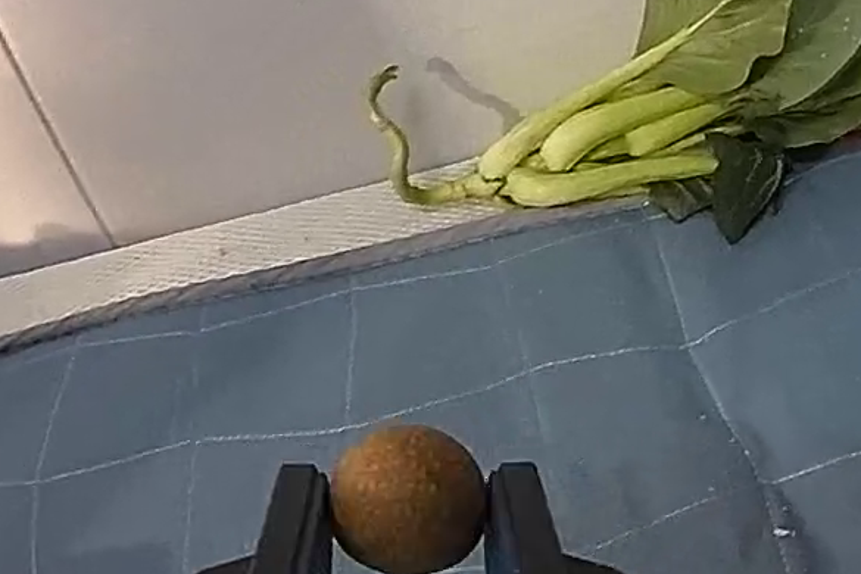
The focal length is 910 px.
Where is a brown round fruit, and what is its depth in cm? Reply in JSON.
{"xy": [412, 498], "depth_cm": 11.3}
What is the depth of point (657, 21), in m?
0.38
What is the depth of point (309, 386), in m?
0.35
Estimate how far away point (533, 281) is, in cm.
36.6
